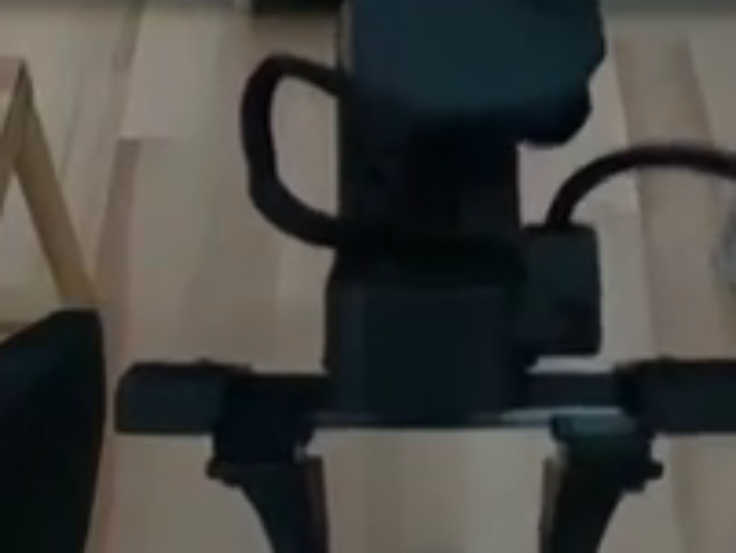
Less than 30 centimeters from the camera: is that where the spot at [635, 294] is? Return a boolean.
false
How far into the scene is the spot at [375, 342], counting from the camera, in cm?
about 30.1 centimeters
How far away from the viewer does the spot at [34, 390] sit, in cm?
about 8.7 centimeters
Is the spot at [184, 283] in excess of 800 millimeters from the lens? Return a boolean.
false
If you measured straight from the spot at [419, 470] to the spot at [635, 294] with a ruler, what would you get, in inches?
about 5.7 inches
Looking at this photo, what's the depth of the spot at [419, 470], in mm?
about 538 millimeters
